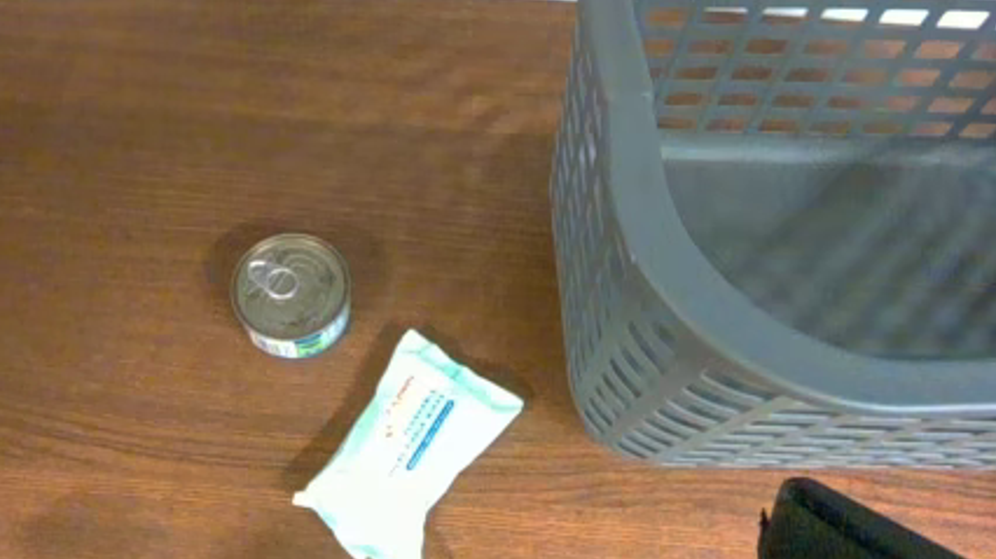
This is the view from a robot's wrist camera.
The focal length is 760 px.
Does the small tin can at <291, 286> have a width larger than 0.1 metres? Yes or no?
No.

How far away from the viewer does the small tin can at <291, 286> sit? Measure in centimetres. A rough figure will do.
Approximately 48 centimetres.

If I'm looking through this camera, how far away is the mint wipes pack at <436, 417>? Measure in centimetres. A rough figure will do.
Approximately 45 centimetres.

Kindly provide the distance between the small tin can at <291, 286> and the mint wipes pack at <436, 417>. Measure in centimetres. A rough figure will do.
Approximately 12 centimetres.

